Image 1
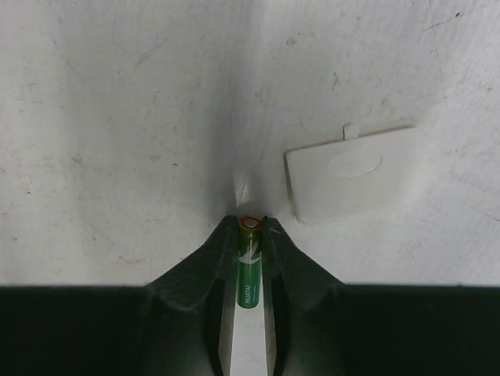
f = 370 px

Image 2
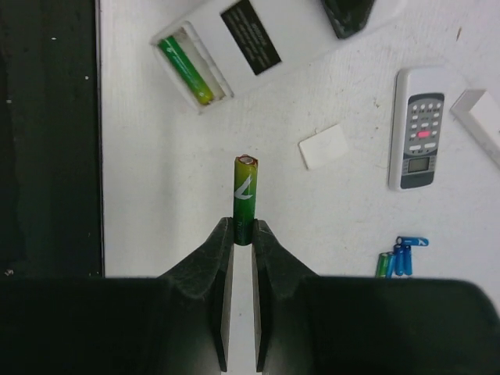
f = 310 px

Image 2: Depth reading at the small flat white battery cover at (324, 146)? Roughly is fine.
The camera is 32 cm from the small flat white battery cover at (324, 146).

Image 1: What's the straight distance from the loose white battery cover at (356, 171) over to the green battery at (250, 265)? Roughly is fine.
Roughly 5 cm in a straight line.

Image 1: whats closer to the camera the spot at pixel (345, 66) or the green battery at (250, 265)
The spot at pixel (345, 66) is in front.

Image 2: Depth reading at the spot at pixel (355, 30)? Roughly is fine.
Close to 14 cm.

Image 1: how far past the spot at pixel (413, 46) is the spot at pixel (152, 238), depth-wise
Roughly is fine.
It's 4 cm deeper.

